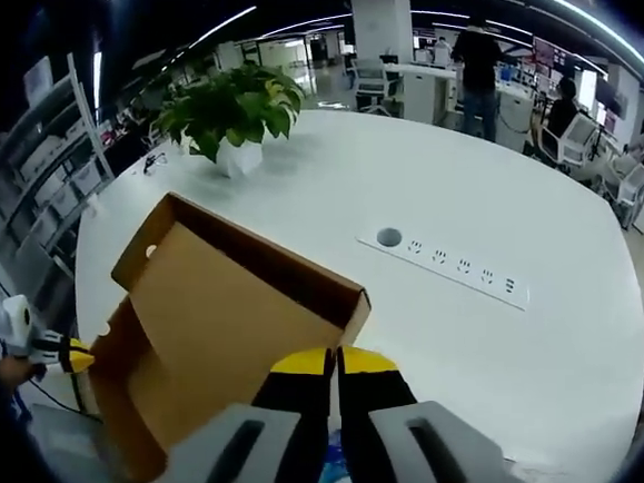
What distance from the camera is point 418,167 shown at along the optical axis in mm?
504

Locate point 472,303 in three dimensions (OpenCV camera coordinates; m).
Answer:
(0.203, 0.084, 0.263)

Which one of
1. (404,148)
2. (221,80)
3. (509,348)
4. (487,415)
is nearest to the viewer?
(487,415)

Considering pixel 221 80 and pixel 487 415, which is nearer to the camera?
pixel 487 415

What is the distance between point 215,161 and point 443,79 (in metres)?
3.013

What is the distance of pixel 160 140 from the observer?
3.869 meters

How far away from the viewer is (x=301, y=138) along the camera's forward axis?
716 millimetres

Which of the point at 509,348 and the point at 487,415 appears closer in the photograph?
the point at 487,415

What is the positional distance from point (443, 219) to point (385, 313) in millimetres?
211

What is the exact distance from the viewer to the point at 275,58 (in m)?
4.488

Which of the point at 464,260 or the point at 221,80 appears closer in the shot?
the point at 464,260

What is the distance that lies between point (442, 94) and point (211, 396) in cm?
330.0

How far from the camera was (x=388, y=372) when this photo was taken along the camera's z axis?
82 millimetres

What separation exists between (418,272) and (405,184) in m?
0.224

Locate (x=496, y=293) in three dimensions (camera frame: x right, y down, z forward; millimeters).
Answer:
(250, 74, 263)

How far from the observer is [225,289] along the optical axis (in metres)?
0.189

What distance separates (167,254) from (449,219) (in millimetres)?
446

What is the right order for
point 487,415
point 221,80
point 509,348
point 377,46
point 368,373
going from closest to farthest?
point 368,373, point 487,415, point 509,348, point 221,80, point 377,46

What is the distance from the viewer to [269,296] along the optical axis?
17.5 cm

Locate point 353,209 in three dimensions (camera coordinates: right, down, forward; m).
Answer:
(0.057, -0.059, 0.428)

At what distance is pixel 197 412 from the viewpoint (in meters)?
0.131

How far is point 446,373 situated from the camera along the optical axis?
8.30 inches

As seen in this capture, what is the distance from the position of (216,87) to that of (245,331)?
1.588ft
